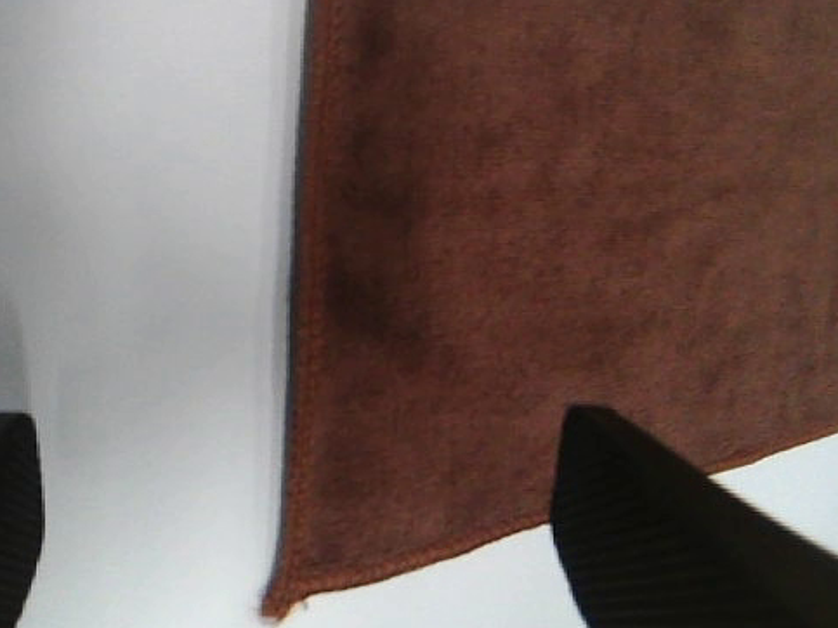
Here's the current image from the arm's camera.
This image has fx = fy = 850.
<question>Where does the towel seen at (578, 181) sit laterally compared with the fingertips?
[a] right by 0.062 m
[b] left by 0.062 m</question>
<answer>a</answer>
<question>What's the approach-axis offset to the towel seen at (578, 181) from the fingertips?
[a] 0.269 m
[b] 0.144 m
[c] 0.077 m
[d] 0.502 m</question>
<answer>c</answer>
